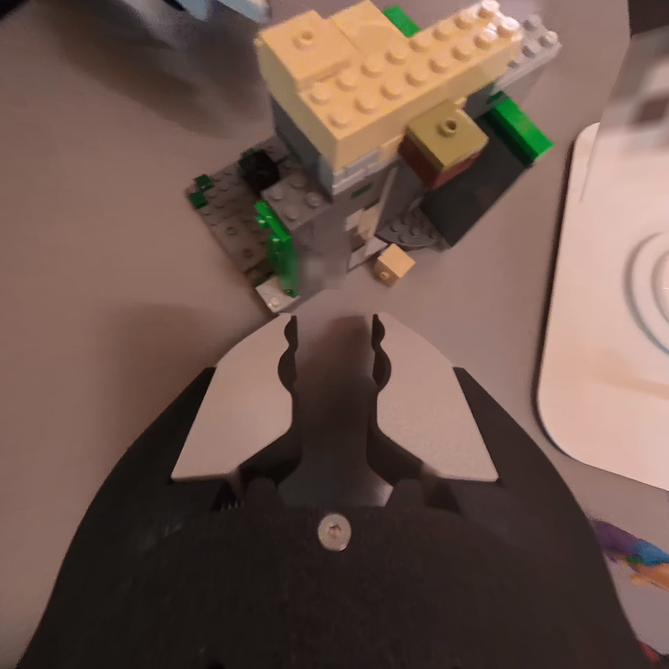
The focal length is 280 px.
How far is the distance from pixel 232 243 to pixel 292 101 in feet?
0.321

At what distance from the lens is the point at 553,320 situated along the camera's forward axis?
0.527 ft

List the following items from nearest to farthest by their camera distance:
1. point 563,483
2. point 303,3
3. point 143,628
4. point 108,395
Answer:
1. point 143,628
2. point 563,483
3. point 108,395
4. point 303,3

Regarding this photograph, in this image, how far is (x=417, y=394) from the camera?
83mm

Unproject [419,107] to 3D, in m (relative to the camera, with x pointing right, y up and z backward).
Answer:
(0.022, 0.060, -0.074)

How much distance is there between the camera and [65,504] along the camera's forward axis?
13.2cm

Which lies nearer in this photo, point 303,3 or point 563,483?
point 563,483

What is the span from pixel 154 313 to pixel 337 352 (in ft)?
0.333

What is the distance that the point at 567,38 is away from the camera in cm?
21.0

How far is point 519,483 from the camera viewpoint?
2.39 inches

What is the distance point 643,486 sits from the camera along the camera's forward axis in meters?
0.149

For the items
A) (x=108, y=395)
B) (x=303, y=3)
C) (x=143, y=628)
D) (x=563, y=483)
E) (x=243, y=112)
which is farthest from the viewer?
(x=303, y=3)

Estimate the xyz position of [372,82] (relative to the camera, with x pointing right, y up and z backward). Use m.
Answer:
(0.009, 0.063, -0.070)

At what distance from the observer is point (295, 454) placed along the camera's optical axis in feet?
0.261

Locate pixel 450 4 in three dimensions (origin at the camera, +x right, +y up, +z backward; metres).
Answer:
(0.087, 0.247, -0.210)

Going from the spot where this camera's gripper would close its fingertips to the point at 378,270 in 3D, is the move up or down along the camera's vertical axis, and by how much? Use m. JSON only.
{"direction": "up", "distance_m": 0.028}

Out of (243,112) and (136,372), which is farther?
(243,112)

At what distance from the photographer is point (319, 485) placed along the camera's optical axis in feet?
0.460

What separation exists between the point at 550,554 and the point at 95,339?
0.194 m

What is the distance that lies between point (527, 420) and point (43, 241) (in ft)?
0.931

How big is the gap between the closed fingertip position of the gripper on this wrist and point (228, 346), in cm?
6.0

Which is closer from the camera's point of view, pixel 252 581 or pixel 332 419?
pixel 252 581

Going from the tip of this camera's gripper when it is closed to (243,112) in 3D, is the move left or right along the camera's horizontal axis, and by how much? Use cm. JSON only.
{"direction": "left", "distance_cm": 5.8}

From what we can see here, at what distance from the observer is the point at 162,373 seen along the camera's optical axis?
0.146 m

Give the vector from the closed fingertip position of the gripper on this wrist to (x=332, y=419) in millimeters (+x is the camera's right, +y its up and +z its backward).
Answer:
(-1, -53, -3)

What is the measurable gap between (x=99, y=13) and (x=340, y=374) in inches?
11.38

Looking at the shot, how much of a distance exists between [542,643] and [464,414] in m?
0.044
